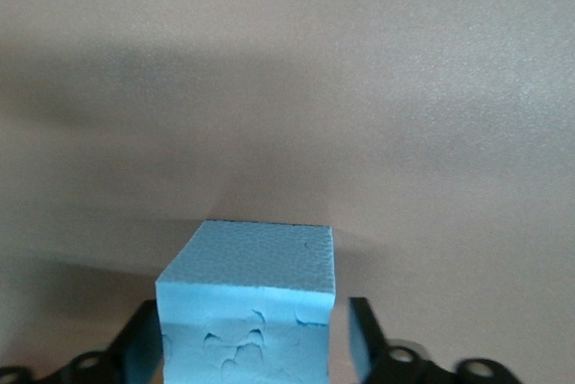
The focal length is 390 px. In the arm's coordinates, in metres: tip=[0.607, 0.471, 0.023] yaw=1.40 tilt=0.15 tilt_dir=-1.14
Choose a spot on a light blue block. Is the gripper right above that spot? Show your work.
Light blue block: at (246, 294)
Going straight down, the gripper lands at: (255, 311)
Error right in the picture ≈ 0.004 m
Error up in the picture ≈ 0.028 m
Picture right, in the arm's axes = (cos(yaw), sin(yaw)) = (cos(1.40), sin(1.40)) = (0.170, 0.985)
Picture up, in the arm's axes = (-sin(yaw), cos(yaw)) = (-0.985, 0.170)
Move = error right × picture right + error up × picture up = 0.004 × (0.170, 0.985) + 0.028 × (-0.985, 0.170) = (-0.027, 0.009) m
Goal = tip + move = (0.607, 0.471) + (-0.027, 0.009) = (0.580, 0.480) m
Distance to move = √((-0.027)² + 0.009²) = 0.028 m
Lined up (within 0.02 m)? 0.028 ≥ 0.02, so no
